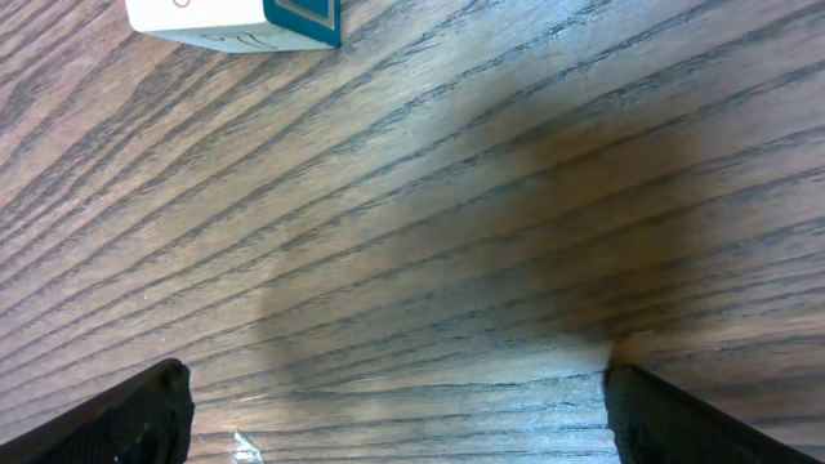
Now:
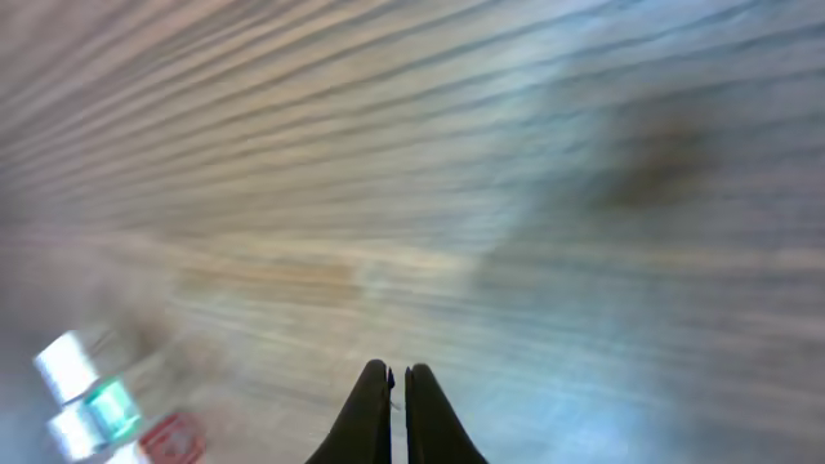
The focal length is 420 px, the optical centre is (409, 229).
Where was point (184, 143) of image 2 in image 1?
[28, 337]
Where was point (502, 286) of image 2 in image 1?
[378, 424]
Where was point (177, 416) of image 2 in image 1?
out of view
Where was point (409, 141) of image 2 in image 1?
[239, 292]
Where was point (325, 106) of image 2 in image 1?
[150, 273]
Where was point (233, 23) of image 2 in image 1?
[41, 208]
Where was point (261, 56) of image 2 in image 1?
[75, 234]
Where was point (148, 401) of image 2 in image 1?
out of view
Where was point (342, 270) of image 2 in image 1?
[220, 438]
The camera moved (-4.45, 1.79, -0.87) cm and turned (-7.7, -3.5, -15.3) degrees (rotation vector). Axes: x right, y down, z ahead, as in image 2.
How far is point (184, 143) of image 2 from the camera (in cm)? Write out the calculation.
Match in image 1: (28, 337)
Lens distortion: small
Without the rotation = (28, 337) rotated by (7.7, 3.5, 15.3) degrees = (69, 181)
Parallax in x = 69 − 184 = -115 px
Pixels from centre = 69 − 409 = -340 px
Depth = (focal length × move right − pixels from centre × move ahead) / parallax = (420 × (-4.45) − (-340) × (-0.87)) / (-115) = (-1869 − 295.8) / (-115) = -2164.8 / (-115) = 18.8 cm
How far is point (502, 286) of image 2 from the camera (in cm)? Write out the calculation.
Match in image 1: (378, 424)
Lens distortion: small
Without the rotation = (378, 424) rotated by (7.7, 3.5, 15.3) degrees = (364, 348)
Parallax in x = 364 − 502 = -138 px
Pixels from centre = 364 − 409 = -45 px
Depth = (focal length × move right − pixels from centre × move ahead) / parallax = (420 × (-4.45) − (-45) × (-0.87)) / (-138) = (-1869 − 39.15) / (-138) = -1908.15 / (-138) = 13.8 cm
